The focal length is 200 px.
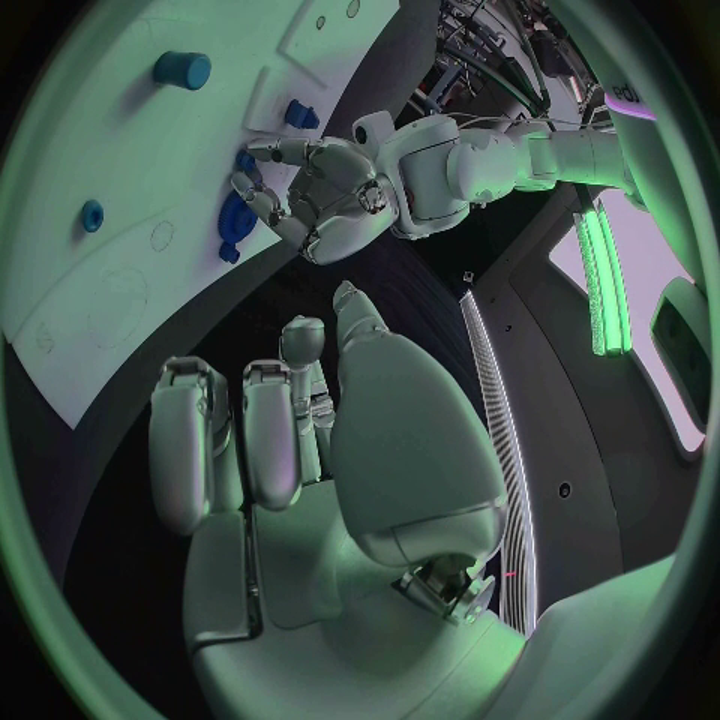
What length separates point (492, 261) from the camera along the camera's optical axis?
8.623 feet

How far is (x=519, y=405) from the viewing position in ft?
4.878

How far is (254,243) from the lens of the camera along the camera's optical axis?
28.1 centimetres

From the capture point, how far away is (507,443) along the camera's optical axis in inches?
56.31

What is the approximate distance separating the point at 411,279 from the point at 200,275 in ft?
6.556

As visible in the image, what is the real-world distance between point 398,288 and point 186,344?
159.7 centimetres

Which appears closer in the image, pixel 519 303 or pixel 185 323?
pixel 185 323

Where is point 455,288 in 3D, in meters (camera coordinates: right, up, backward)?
(1.611, 0.912, -2.929)

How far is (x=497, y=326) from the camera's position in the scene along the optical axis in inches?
83.58

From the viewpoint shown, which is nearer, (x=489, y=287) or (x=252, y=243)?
(x=252, y=243)

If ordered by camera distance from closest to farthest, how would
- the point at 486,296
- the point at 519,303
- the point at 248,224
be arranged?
the point at 248,224 < the point at 519,303 < the point at 486,296

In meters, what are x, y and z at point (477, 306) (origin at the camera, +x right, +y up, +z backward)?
(1.798, 0.621, -2.594)

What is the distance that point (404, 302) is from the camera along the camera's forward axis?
160.0 centimetres

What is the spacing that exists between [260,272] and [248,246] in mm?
120

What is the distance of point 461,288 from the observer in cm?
291.7

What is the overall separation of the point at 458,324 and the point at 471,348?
305 mm

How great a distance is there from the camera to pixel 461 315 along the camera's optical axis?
2.711m

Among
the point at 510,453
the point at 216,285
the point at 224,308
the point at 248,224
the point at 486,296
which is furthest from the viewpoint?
the point at 486,296

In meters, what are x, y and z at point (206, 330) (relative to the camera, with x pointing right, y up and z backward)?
(-0.248, 0.039, -0.281)

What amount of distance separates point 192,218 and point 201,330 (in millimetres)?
185

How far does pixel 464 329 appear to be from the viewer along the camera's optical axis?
2.477 metres

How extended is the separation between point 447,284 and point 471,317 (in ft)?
1.959

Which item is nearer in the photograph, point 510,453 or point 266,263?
point 266,263
